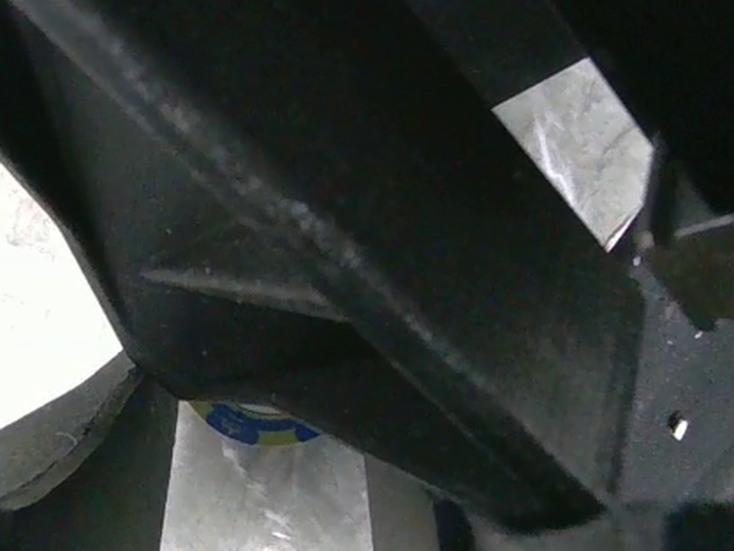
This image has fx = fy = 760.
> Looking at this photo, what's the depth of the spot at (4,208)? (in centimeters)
14.5 centimeters
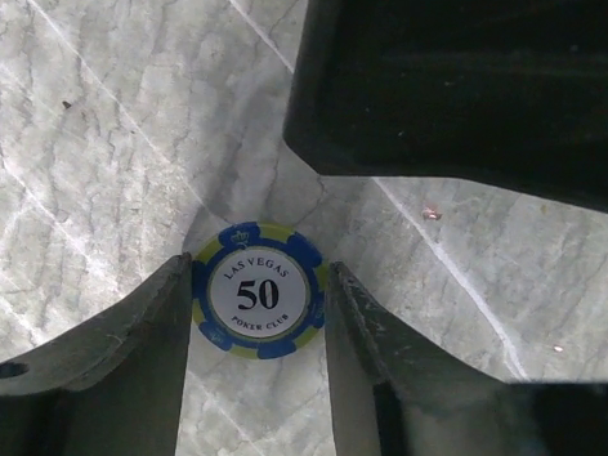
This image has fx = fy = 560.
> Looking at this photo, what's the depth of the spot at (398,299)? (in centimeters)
15.7 centimeters
